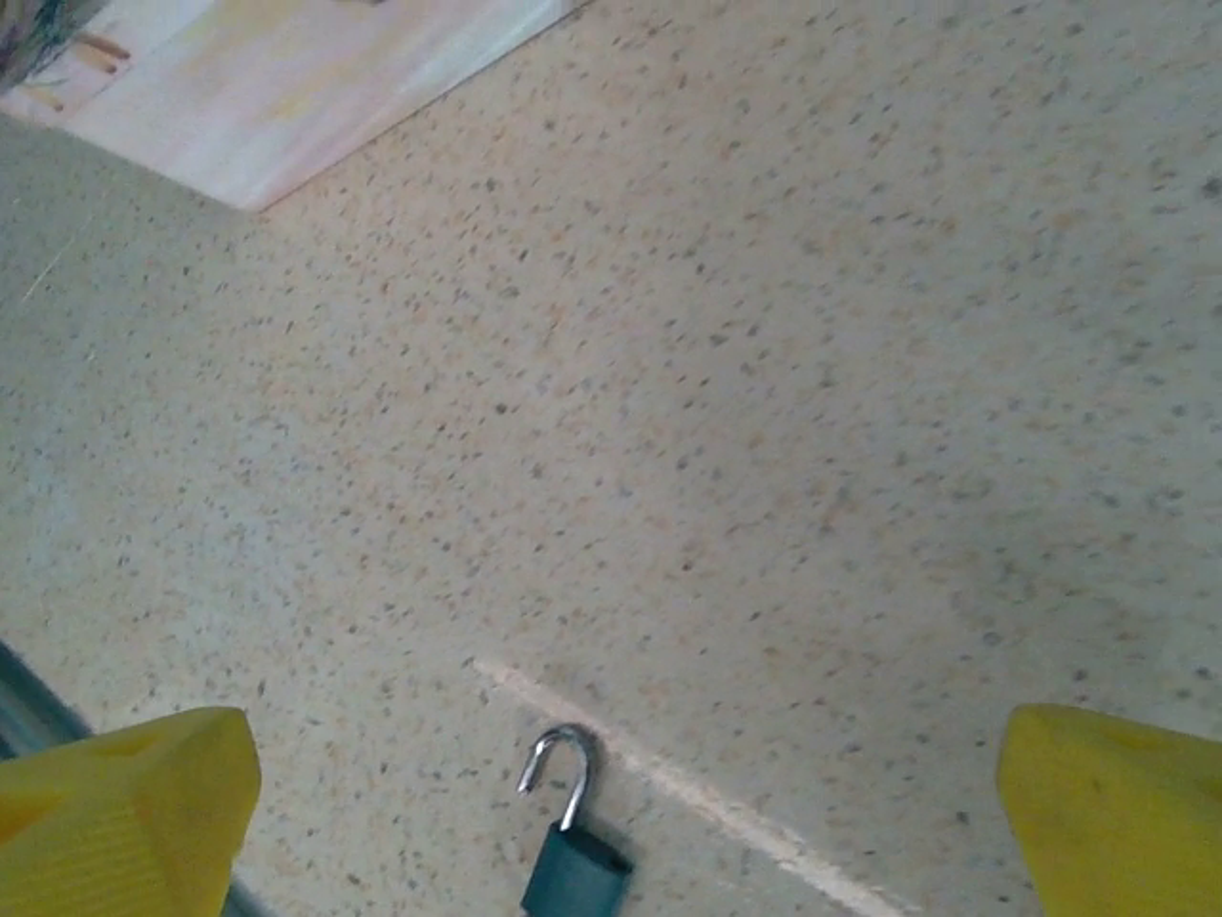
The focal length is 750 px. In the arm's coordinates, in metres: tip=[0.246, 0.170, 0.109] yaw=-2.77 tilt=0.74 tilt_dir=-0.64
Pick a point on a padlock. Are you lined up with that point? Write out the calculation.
Padlock: pixel (573, 864)
Where the gripper would land if lowered vertically: (802, 662)
Gap right in the picture ≈ -0.059 m
Gap up in the picture ≈ -0.053 m
Picture right, in the arm's axes = (cos(yaw), sin(yaw)) = (cos(-2.77), sin(-2.77)) = (-0.932, -0.363)
Picture up, in the arm's axes = (-sin(yaw), cos(yaw)) = (0.363, -0.932)
Move = gap right × picture right + gap up × picture up = -0.059 × (-0.932, -0.363) + (-0.053) × (0.363, -0.932) = (0.036, 0.071) m
Target = tip + move = (0.246, 0.170) + (0.036, 0.071) = (0.282, 0.241) m
Length of the move = √(0.036² + 0.071²) = 0.080 m
Lined up (within 0.02 m)? 0.080 ≥ 0.02, so no
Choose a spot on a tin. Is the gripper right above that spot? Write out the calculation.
Tin: pixel (287, 77)
Where the gripper would land if lowered vertically: (802, 662)
Gap right in the picture ≈ -0.140 m
Gap up in the picture ≈ 0.175 m
Picture right, in the arm's axes = (cos(yaw), sin(yaw)) = (cos(-2.77), sin(-2.77)) = (-0.932, -0.363)
Picture up, in the arm's axes = (-sin(yaw), cos(yaw)) = (0.363, -0.932)
Move = gap right × picture right + gap up × picture up = -0.140 × (-0.932, -0.363) + 0.175 × (0.363, -0.932) = (0.194, -0.112) m
Target = tip + move = (0.246, 0.170) + (0.194, -0.112) = (0.440, 0.058) m
Length of the move = √(0.194² + (-0.112)²) = 0.224 m
Lined up (within 0.02 m)? 0.224 ≥ 0.02, so no
